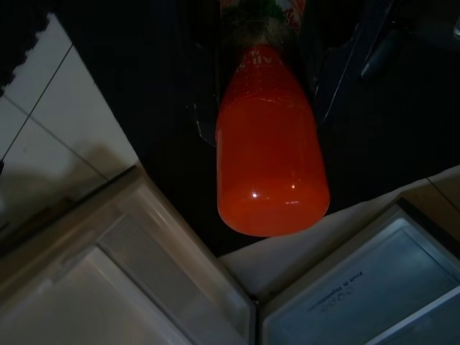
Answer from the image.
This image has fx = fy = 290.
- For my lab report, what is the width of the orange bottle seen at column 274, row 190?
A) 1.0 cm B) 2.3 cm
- B
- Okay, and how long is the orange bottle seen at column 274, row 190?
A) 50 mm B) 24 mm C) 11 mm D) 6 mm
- A
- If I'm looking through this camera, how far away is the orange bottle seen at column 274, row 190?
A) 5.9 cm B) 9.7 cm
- A
